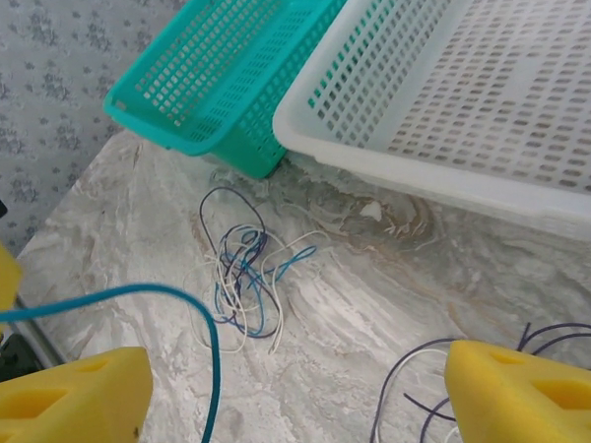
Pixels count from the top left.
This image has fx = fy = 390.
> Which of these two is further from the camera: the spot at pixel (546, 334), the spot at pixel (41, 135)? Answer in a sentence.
The spot at pixel (41, 135) sits farther back.
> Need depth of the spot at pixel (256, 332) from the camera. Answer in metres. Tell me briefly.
Roughly 0.341 m from the viewpoint.
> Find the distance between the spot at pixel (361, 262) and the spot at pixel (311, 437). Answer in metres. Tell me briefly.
Looks like 0.139 m.
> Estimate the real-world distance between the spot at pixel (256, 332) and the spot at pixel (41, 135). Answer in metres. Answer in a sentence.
It comes to 0.554 m.
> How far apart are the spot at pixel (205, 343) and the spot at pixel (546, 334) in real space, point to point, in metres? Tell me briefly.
Estimated: 0.274 m.
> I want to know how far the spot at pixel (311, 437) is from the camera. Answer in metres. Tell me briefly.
Roughly 0.278 m from the viewpoint.
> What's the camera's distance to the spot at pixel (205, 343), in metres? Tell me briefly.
Depth: 0.361 m.
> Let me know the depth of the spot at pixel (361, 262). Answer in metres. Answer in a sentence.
Its depth is about 0.328 m.
